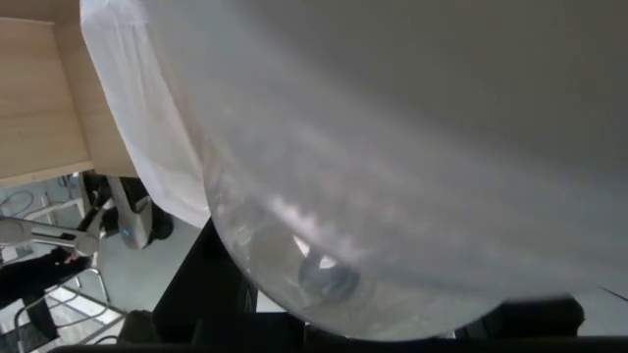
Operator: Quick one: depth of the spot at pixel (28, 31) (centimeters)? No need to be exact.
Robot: 62 cm
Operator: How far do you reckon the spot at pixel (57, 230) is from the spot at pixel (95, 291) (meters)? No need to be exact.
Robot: 1.32 m
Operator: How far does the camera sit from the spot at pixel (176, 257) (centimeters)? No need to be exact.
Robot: 183 cm
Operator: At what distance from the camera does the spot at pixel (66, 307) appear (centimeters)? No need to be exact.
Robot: 265 cm
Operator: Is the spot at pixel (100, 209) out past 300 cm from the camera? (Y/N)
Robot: N
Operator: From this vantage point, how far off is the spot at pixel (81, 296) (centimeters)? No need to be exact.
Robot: 263 cm
